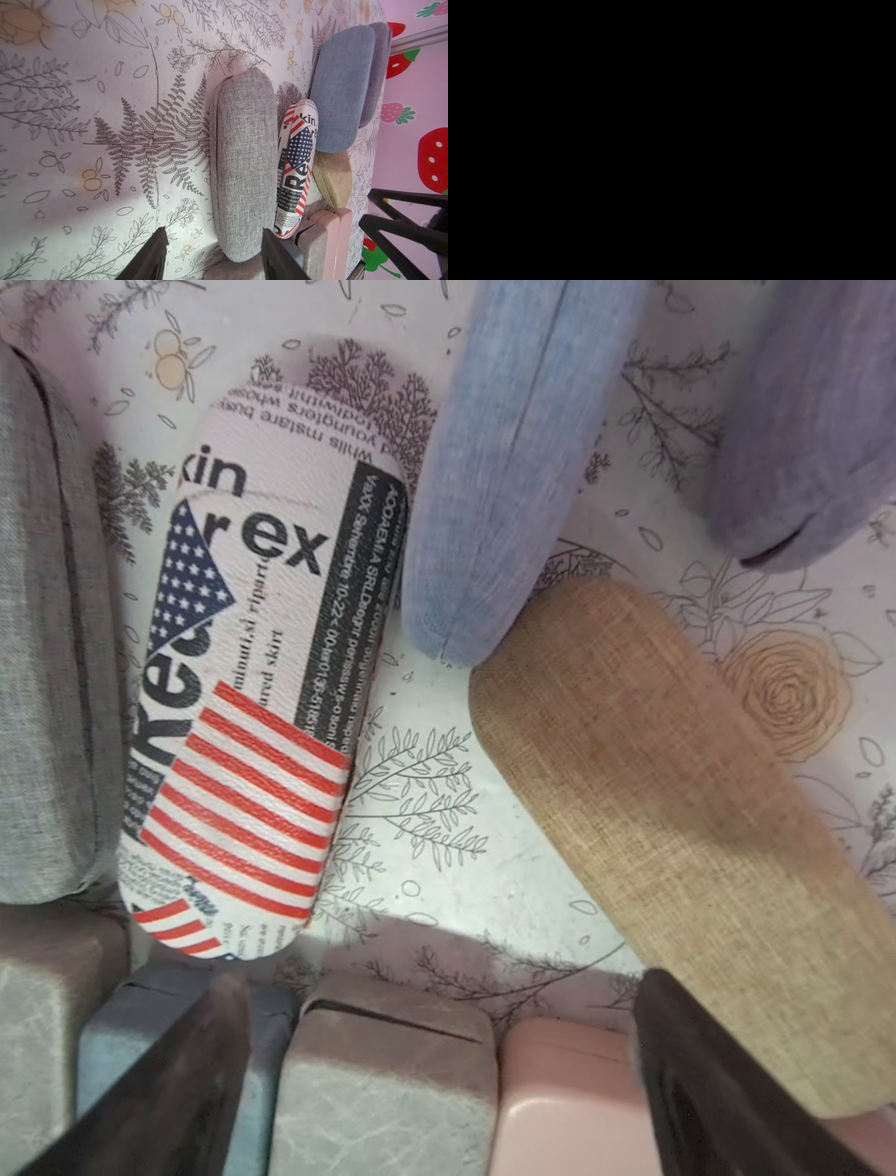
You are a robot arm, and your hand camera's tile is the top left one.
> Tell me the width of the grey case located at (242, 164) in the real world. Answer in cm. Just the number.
6.1
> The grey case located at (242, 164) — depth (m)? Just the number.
0.131
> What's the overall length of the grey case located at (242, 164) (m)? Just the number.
0.158
